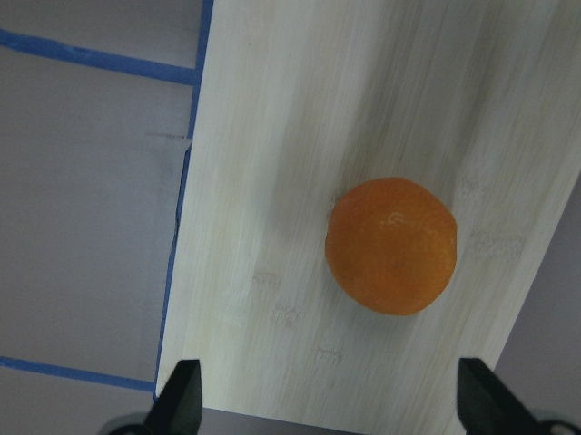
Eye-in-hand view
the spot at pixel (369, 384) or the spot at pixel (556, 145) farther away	the spot at pixel (369, 384)
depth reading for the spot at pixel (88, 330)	295mm
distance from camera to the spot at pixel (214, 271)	271mm
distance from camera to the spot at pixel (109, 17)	231mm
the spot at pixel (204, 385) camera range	298mm
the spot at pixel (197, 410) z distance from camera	141mm
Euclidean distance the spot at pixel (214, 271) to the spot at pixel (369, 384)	139mm
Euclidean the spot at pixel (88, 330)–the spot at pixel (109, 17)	205mm
